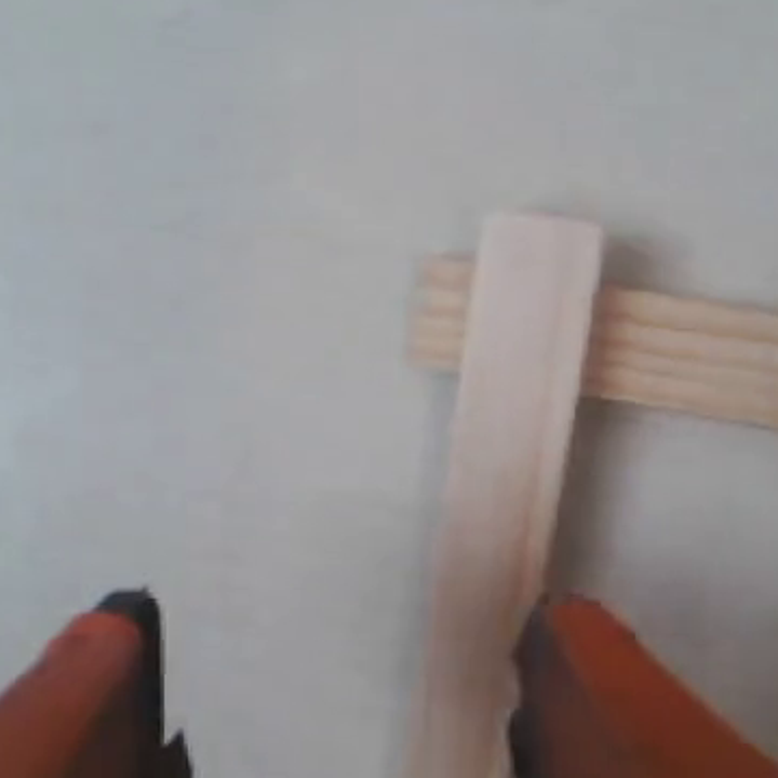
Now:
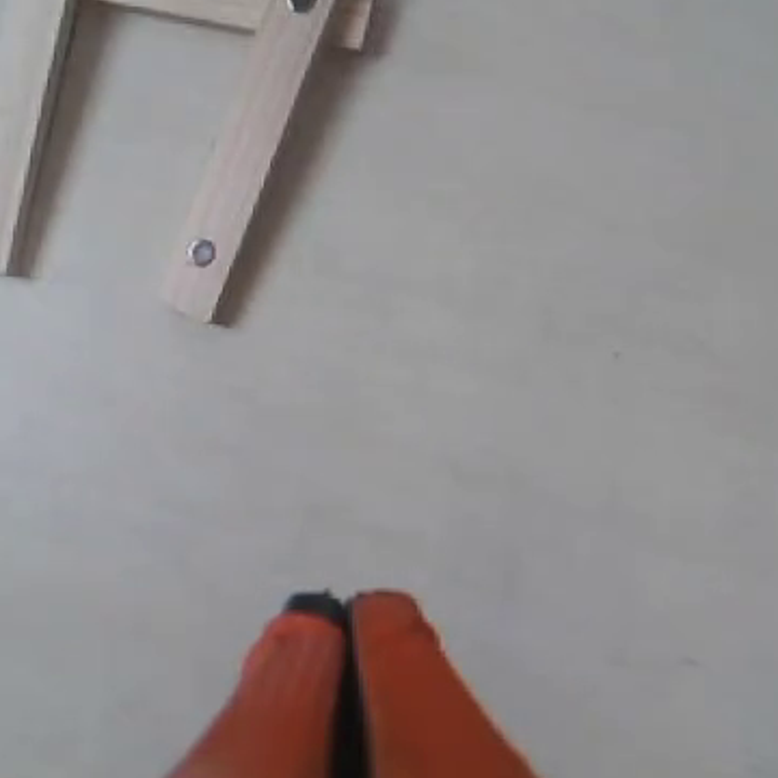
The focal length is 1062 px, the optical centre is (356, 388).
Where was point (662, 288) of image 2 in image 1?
out of view
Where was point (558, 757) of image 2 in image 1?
out of view
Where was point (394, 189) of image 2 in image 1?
out of view
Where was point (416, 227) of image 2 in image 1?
out of view
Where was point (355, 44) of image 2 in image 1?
out of view
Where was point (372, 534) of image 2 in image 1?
out of view
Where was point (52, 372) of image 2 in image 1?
out of view
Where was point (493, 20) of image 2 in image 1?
out of view
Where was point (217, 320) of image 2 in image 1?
out of view
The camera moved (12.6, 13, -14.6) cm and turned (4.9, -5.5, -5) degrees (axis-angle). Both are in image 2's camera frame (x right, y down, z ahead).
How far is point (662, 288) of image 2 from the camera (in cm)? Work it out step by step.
Match in image 1: out of view, so can't triangulate
Estimated depth ~ 28.0 cm
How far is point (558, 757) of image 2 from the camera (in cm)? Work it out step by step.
Match in image 1: out of view, so can't triangulate
Estimated depth ~ 27.4 cm
